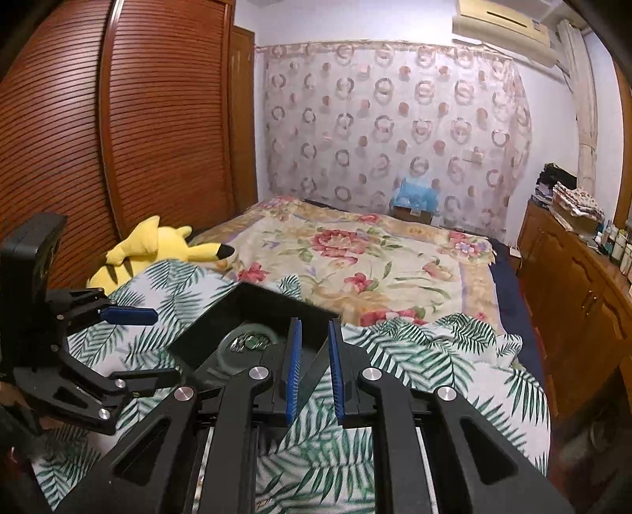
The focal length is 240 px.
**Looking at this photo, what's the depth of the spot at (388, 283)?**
I'd say 84.4 centimetres.

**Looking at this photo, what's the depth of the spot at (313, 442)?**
I'd say 17.6 centimetres.

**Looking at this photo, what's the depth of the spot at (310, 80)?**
I'd say 163.3 centimetres.

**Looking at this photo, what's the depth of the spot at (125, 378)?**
I'd say 11.0 centimetres.

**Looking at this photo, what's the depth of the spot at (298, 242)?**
I'd say 111.4 centimetres.

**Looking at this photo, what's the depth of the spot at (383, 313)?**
I'd say 68.3 centimetres.

